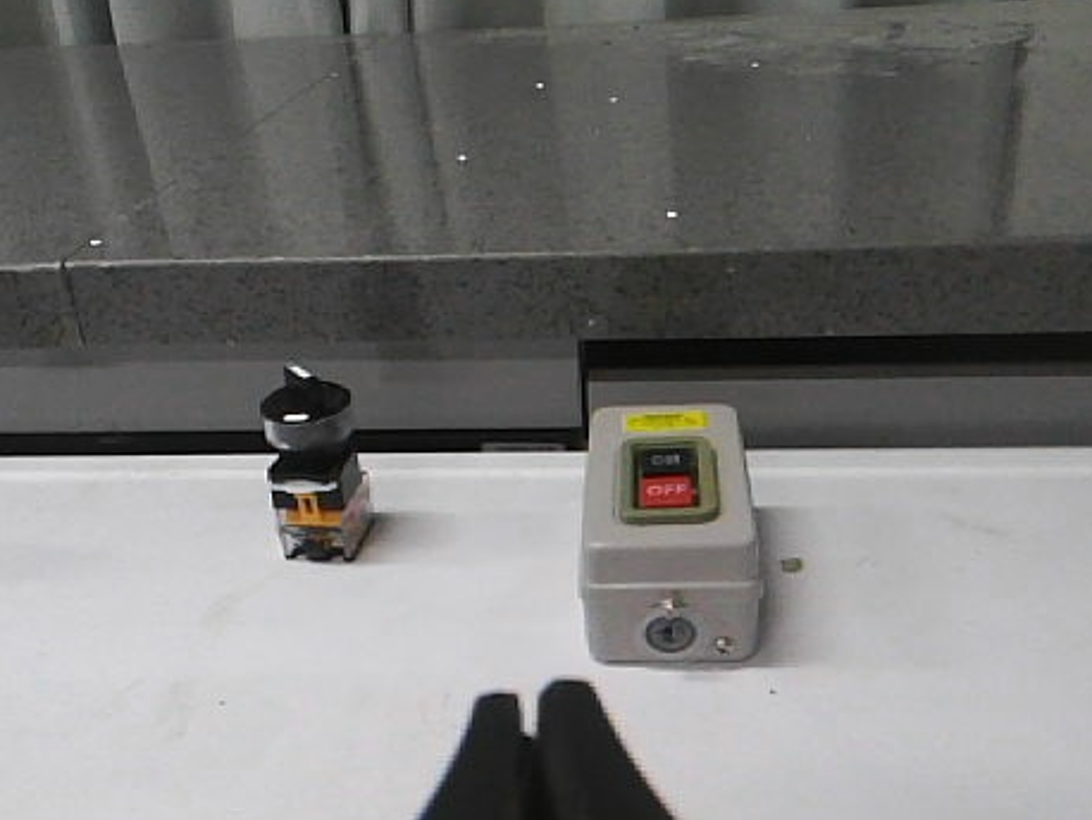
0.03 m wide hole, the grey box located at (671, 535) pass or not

No.

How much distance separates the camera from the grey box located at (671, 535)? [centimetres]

37.3 cm.

